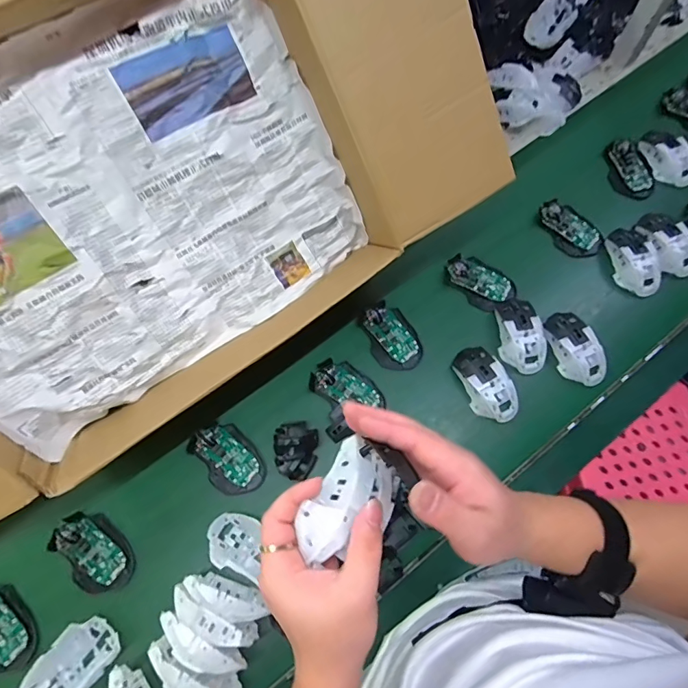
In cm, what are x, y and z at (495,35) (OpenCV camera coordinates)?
(28.9, -57.9, 88.0)

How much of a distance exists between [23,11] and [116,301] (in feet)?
0.864

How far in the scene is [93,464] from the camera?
49.8 cm

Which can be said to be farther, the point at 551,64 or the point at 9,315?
the point at 551,64

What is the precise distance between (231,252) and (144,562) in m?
0.420

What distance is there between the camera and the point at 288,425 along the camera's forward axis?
626 mm

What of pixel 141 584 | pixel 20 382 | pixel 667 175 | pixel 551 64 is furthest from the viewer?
pixel 551 64

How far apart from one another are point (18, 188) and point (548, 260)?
0.710 m

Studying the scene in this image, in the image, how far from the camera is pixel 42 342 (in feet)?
1.646

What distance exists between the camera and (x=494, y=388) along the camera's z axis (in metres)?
0.613

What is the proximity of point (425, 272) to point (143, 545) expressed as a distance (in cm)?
56.2

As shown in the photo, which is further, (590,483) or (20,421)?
(590,483)

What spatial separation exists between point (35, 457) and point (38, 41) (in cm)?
41.9

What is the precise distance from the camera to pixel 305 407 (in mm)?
794

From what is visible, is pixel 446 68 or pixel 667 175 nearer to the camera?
pixel 446 68

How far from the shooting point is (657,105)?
0.824 m

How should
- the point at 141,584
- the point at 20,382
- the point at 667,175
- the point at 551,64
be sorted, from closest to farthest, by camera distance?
the point at 20,382
the point at 141,584
the point at 667,175
the point at 551,64

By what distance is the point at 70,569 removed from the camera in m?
0.559

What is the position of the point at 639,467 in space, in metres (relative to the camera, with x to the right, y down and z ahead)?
(0.586, 0.248, 0.848)

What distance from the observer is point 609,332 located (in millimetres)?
664

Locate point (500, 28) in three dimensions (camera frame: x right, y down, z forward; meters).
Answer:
(0.297, -0.590, 0.877)

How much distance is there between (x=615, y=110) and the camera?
83.9 cm

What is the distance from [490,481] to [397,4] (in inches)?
18.75
